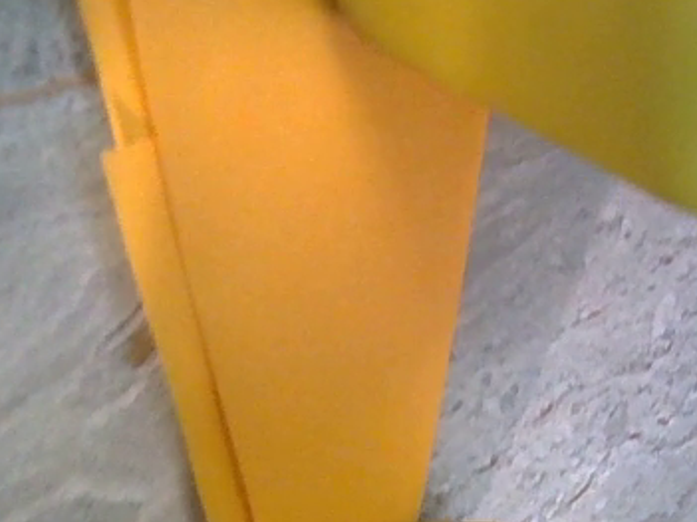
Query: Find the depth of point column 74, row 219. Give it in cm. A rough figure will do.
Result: It's 6 centimetres away.
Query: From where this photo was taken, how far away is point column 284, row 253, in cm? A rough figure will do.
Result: Its depth is about 7 centimetres.
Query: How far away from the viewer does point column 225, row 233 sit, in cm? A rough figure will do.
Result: Its depth is about 7 centimetres.
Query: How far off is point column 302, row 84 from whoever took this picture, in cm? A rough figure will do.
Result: Roughly 7 centimetres.
